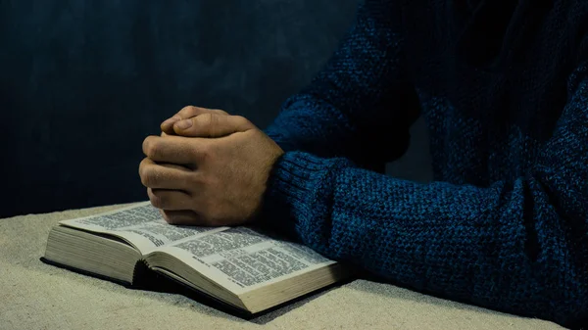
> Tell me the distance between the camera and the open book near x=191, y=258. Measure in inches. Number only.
34.4
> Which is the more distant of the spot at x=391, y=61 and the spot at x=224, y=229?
spot at x=391, y=61
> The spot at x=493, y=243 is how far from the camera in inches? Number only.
34.0
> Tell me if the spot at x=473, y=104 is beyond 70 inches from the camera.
No
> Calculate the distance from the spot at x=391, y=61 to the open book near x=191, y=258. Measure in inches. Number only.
15.9
